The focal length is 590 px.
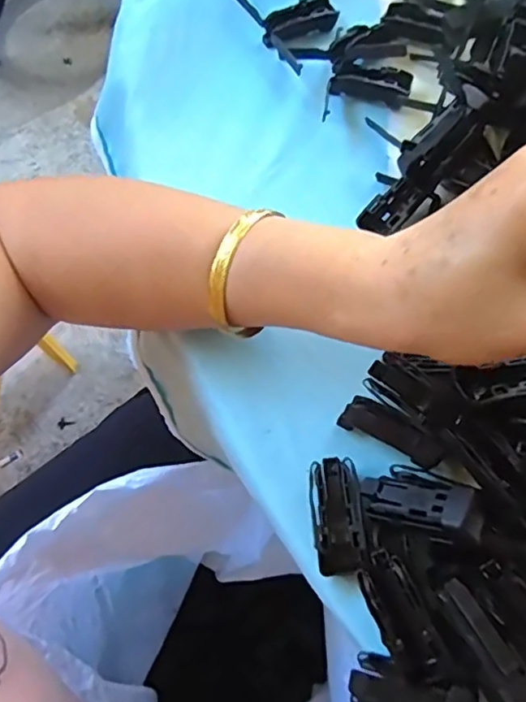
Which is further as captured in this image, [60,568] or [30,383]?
[30,383]

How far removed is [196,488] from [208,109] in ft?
0.86

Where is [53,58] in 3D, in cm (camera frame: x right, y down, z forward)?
(-53.8, -74.9, 146.6)

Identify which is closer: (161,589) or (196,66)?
(196,66)

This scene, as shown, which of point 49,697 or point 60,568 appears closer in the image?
point 49,697

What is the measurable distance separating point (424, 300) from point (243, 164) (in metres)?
0.18

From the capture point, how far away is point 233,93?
0.35 metres

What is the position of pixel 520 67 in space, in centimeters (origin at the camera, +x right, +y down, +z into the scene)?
(13.3, -14.6, 30.2)

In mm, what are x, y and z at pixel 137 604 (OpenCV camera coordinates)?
(-111, 224, 538)

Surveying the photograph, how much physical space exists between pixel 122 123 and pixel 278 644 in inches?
22.32

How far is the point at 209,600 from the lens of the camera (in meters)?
0.66

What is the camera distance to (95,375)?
113.2 cm

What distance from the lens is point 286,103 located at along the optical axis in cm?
34.8

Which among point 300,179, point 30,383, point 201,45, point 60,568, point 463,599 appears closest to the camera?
point 463,599

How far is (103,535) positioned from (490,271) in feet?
1.13

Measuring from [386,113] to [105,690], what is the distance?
401mm

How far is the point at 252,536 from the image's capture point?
523mm

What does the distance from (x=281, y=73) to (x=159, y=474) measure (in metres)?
0.28

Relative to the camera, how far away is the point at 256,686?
657 mm

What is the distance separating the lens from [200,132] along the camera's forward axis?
1.103ft

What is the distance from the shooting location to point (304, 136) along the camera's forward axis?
338 mm

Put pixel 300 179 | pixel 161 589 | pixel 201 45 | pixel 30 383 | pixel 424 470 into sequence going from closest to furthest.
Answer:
1. pixel 424 470
2. pixel 300 179
3. pixel 201 45
4. pixel 161 589
5. pixel 30 383

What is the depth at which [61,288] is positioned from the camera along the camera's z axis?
26.2cm
